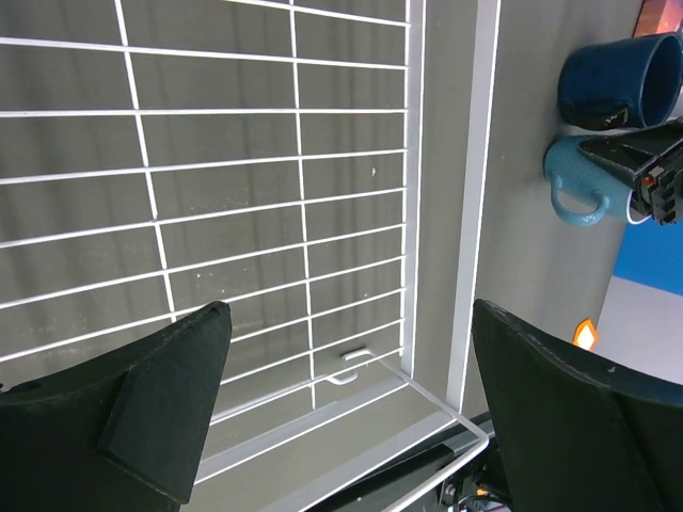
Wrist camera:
Q1. If the robot's leftward approach in the camera view was meant to end in line with the light-blue mug at <572, 175>, which error did it make, stopped short or overshot? Return JSON.
A1. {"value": "overshot"}

Q2. As seen from the camera, a string stretched from the gripper to the light-blue mug at <572, 175> would run in which direction, right or left? Return JSON.
A2. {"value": "right"}

